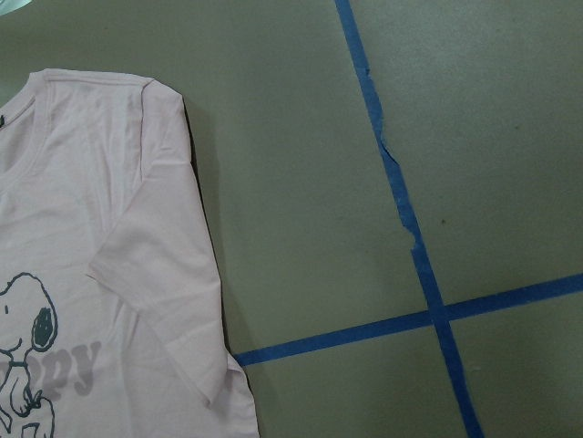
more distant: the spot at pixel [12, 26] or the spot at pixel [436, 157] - The spot at pixel [12, 26].
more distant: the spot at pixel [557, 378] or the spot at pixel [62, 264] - The spot at pixel [62, 264].
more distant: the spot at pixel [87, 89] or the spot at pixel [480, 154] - The spot at pixel [87, 89].
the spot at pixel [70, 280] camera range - 391 mm.
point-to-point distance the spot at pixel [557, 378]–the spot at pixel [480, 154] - 143 mm.
